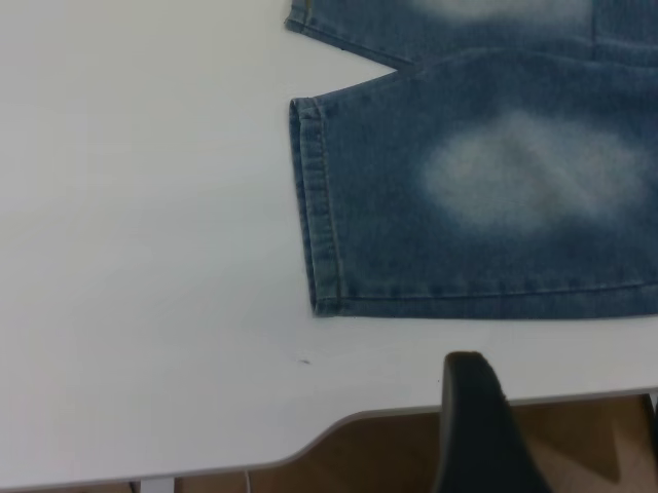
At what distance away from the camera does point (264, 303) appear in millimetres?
417

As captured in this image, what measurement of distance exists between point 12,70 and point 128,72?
0.09 metres

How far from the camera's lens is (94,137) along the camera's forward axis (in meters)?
0.47

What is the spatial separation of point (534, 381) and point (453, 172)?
0.16m

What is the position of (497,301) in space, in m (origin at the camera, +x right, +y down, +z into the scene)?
(0.107, 0.032, 0.419)

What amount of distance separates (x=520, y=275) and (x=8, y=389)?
33.1 centimetres

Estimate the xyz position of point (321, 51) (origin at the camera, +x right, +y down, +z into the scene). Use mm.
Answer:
(-12, -163, 510)

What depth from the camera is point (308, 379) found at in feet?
1.29

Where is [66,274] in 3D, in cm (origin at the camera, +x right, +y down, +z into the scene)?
(-17.9, 1.4, 42.2)

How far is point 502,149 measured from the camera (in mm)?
468

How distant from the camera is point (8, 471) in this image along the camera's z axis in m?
0.35

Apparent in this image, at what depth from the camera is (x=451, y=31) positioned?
1.643 feet

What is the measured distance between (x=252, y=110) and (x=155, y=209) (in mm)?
109

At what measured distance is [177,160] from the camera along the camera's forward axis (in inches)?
18.39

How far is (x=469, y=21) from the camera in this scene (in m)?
0.50

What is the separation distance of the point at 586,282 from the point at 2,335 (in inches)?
15.00

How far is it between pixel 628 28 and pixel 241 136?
313 millimetres

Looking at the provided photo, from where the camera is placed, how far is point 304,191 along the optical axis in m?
0.45
